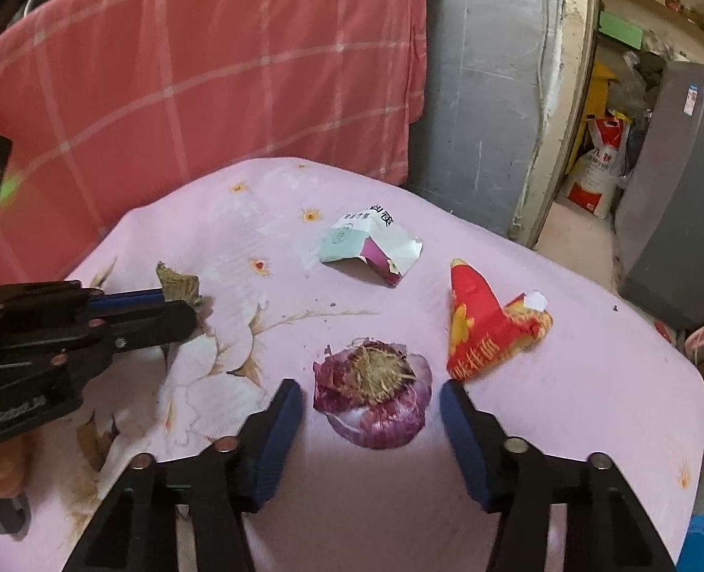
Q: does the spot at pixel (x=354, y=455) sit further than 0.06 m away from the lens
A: yep
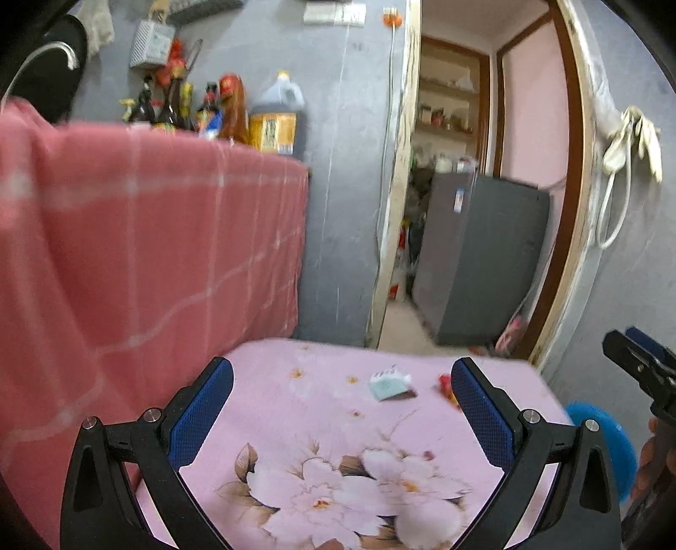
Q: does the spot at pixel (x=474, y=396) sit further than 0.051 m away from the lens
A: yep
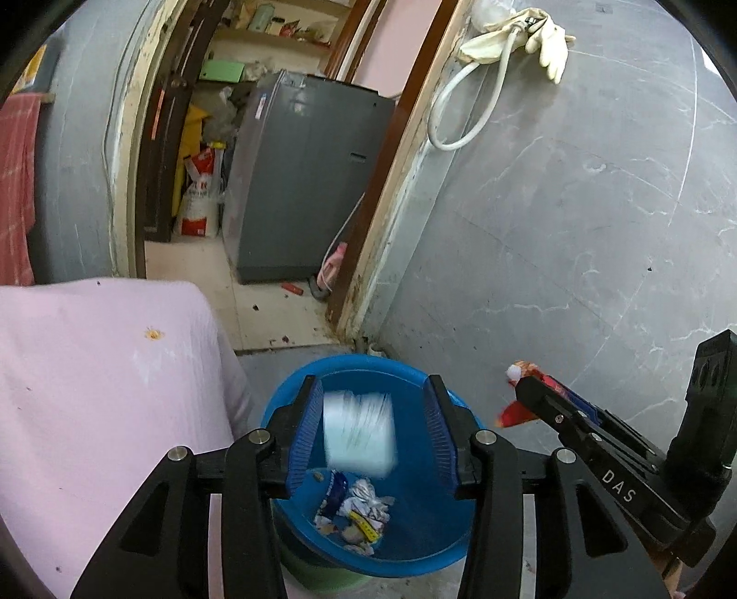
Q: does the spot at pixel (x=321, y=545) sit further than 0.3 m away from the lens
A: nope
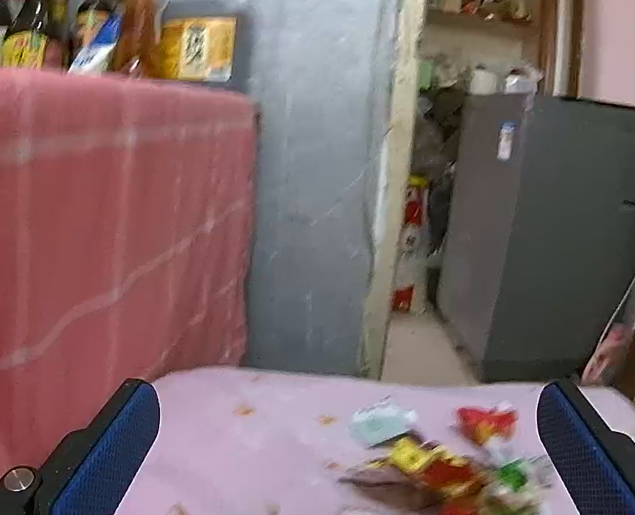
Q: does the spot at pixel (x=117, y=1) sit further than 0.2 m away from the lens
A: yep
